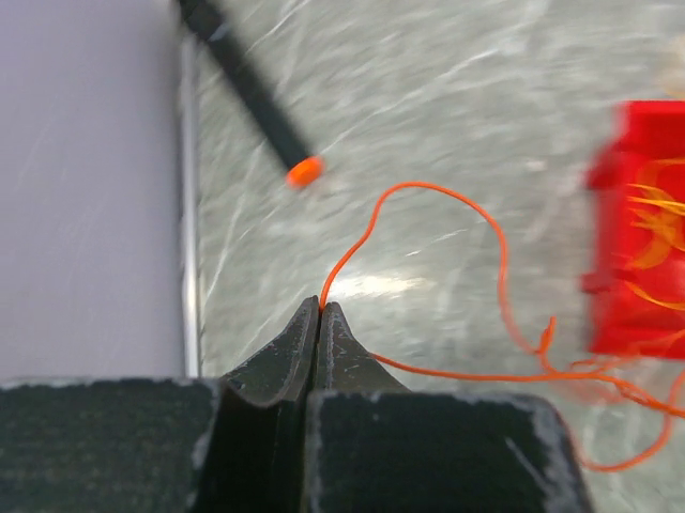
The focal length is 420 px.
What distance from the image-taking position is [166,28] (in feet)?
1.579

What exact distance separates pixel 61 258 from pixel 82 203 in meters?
0.051

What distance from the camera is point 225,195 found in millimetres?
428

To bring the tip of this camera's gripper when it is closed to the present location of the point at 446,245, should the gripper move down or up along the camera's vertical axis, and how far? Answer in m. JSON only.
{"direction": "up", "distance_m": 0.030}

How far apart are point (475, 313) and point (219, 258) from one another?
25.0 centimetres

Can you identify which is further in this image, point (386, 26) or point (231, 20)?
point (231, 20)

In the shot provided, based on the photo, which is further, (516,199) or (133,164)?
(133,164)

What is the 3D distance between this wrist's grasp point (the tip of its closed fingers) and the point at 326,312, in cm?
2.2

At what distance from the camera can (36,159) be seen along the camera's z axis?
11.76 inches

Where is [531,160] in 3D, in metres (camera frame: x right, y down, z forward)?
(0.171, -0.089, 0.375)

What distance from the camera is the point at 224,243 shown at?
1.382ft

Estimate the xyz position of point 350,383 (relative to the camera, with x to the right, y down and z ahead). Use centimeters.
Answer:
(0.2, 2.3, 7.8)

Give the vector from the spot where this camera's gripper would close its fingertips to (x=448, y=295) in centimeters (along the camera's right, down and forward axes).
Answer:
(10.2, 1.5, 22.4)

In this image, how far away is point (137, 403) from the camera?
3.3cm

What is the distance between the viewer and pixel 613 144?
0.298 meters

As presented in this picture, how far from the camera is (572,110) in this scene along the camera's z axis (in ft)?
1.227

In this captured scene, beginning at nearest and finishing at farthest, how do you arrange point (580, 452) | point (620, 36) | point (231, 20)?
point (580, 452) < point (620, 36) < point (231, 20)

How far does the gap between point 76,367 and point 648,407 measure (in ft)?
1.468

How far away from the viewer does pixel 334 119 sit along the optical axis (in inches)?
16.39

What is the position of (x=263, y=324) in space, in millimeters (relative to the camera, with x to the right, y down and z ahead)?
(-74, 62, 402)

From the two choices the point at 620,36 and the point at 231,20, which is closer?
the point at 620,36

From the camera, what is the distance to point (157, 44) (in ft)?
1.513

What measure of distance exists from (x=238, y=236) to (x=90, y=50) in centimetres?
20.5

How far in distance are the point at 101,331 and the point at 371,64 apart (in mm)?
350

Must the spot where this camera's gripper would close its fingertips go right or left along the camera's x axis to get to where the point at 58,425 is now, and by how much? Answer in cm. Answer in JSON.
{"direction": "left", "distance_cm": 1.6}

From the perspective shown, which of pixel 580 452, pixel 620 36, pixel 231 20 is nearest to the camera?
pixel 580 452

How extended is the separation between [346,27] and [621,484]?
1.578 ft
